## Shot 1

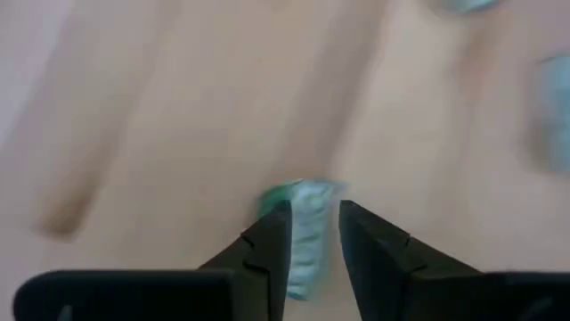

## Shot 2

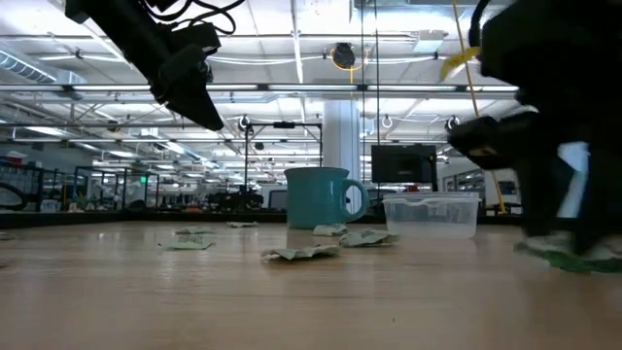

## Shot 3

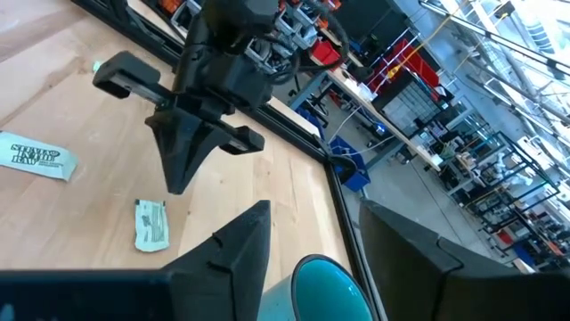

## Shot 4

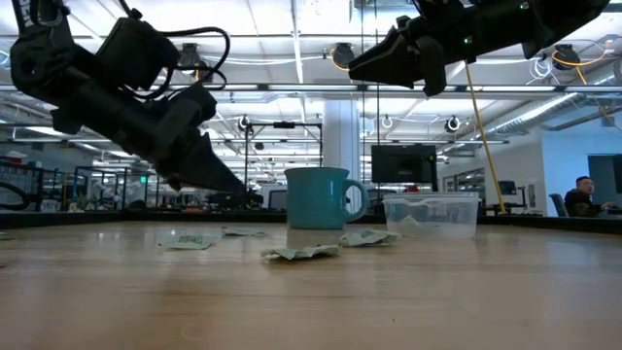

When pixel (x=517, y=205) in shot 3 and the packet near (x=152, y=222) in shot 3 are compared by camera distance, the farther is pixel (x=517, y=205) in shot 3.
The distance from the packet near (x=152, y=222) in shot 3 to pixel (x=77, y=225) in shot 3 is 6.7 cm.
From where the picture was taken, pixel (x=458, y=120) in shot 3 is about 496.0 cm away.
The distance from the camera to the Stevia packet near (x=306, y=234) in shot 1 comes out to 11.8 cm.
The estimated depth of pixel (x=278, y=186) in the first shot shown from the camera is 12.5 cm.
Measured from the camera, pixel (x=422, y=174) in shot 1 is 12.7 cm away.
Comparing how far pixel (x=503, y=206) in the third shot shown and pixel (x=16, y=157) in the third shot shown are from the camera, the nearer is pixel (x=16, y=157) in the third shot shown.
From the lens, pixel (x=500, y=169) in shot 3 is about 489.8 cm away.
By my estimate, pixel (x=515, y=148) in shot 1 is 13.0 cm from the camera.
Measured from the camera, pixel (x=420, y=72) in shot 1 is 13.5 cm away.
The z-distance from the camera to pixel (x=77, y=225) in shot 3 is 25.1 cm.
